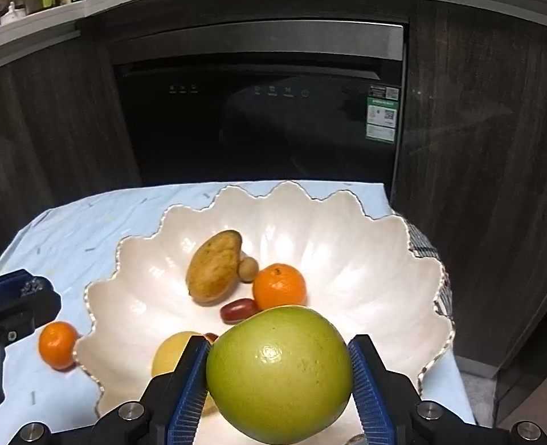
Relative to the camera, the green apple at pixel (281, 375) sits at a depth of 0.09 m.
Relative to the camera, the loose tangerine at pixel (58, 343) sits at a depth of 0.26 m.
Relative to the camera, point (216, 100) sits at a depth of 0.59 m.
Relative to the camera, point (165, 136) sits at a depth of 0.70 m.
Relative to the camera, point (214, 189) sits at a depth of 0.49 m.
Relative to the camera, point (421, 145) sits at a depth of 0.46 m.
